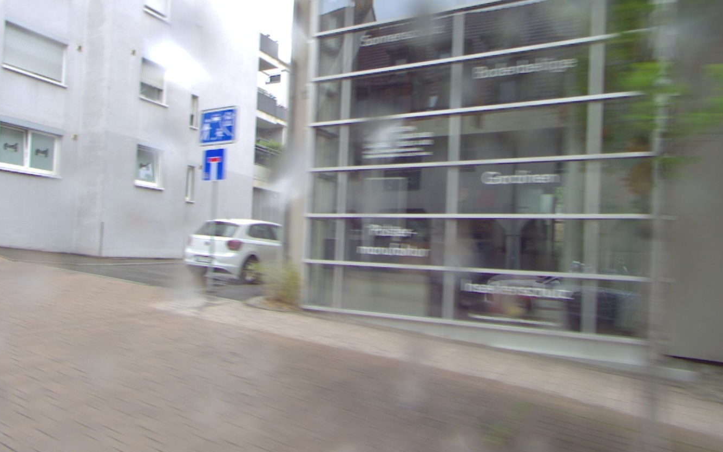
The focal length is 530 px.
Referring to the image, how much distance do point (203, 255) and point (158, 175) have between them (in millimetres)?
7092

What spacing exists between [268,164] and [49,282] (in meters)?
16.9

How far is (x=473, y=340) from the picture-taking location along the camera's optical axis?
7.38 meters

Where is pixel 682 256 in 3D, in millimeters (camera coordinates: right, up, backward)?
(4093, -387, -7169)

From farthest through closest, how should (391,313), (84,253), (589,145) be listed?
(84,253) → (391,313) → (589,145)

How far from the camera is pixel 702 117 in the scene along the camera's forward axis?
137 inches

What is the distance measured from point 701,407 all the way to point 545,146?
247 inches

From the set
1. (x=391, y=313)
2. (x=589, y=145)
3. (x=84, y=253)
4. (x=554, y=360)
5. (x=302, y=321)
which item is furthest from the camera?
(x=84, y=253)

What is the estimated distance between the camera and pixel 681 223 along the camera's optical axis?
7.17m

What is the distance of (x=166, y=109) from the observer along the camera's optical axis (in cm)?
1781

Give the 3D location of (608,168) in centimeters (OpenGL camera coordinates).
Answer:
(327, 73, -740)

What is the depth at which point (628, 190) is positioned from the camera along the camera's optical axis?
8.78 meters

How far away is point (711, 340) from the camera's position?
6.95 metres

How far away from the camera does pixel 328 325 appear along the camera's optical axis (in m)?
7.67

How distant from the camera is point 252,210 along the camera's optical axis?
24.3m

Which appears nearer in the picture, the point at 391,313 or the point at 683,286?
the point at 683,286

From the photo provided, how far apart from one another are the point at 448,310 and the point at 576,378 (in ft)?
6.26

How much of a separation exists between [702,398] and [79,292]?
28.7 ft

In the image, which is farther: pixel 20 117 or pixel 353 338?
pixel 20 117

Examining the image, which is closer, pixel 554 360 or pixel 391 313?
pixel 554 360

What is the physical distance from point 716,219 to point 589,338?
2186 mm

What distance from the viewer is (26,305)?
7040 mm

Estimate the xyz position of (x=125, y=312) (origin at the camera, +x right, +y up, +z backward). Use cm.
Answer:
(-334, -117, -727)
